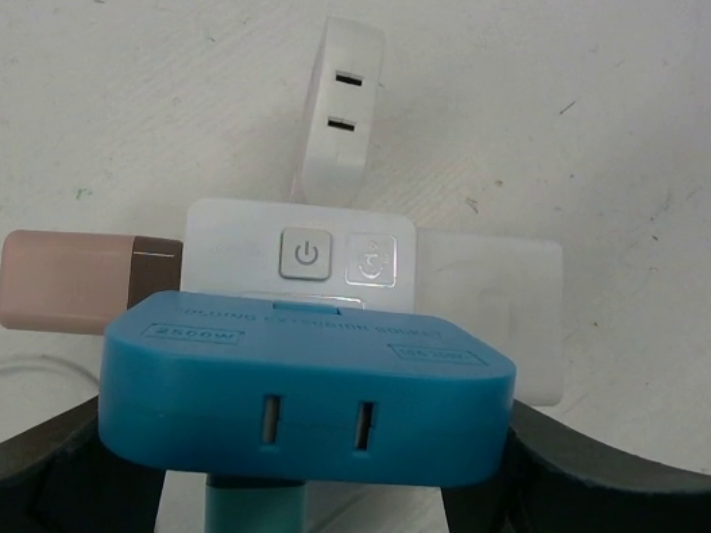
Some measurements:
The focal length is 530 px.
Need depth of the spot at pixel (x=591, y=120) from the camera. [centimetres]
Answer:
From the viewpoint of this photo, the spot at pixel (x=591, y=120) is 23 cm away.
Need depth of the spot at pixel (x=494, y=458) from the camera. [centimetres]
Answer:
From the viewpoint of this photo, the spot at pixel (x=494, y=458) is 8 cm away.
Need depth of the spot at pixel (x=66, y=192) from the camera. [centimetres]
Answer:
From the viewpoint of this photo, the spot at pixel (x=66, y=192) is 21 cm away.
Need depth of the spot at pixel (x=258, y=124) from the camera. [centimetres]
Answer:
From the viewpoint of this photo, the spot at pixel (x=258, y=124) is 22 cm away.
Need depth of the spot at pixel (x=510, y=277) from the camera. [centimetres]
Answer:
From the viewpoint of this photo, the spot at pixel (x=510, y=277) is 16 cm away.
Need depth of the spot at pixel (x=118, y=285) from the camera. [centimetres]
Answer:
From the viewpoint of this photo, the spot at pixel (x=118, y=285) is 13 cm away.
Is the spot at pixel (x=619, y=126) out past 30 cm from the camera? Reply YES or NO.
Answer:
NO.
